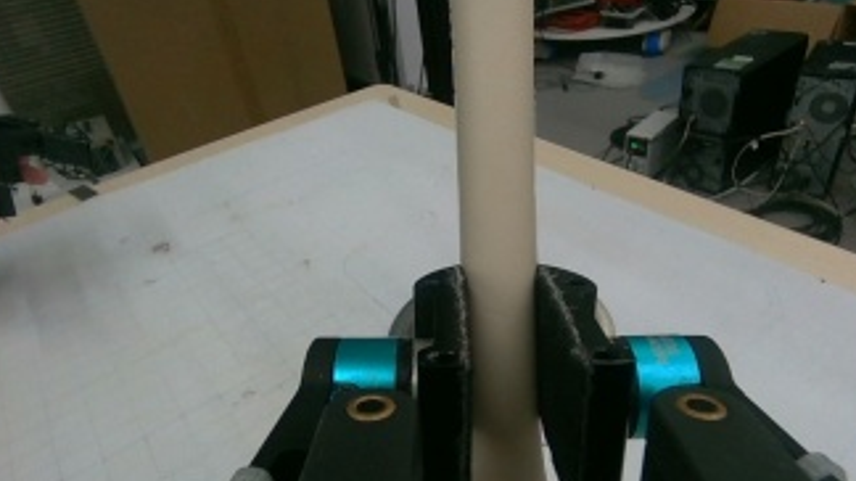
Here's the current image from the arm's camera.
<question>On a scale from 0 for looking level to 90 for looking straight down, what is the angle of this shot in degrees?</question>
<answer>32 deg</answer>
